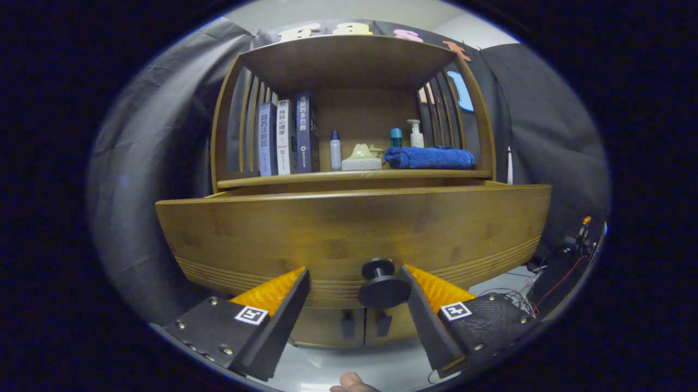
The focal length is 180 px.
1. How much depth separates the spot at pixel (401,257) from the spot at pixel (460,96) (mm)? Tell me briefly.
By about 465 mm.
2. Estimate how far from the lens the spot at pixel (266,98) is. In mm, please. Tell me briefly.
Looks like 427 mm.
3. Find a drawer knob. Give the pixel, then the depth in mm.
(381,284), 112 mm
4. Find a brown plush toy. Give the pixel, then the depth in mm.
This image doesn't seem to have a brown plush toy in it.
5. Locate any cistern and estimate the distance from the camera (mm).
I can't spot any cistern.
